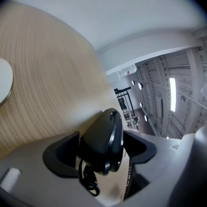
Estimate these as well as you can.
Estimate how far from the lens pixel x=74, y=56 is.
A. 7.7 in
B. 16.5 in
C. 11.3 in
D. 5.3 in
D.
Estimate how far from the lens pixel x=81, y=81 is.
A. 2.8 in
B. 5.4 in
B.
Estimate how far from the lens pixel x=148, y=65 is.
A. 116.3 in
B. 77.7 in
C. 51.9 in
A.
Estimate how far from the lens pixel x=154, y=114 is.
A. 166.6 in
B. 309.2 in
A.
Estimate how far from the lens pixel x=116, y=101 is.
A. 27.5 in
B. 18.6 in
B.
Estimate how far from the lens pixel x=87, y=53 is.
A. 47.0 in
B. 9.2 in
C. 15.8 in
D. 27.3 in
B.
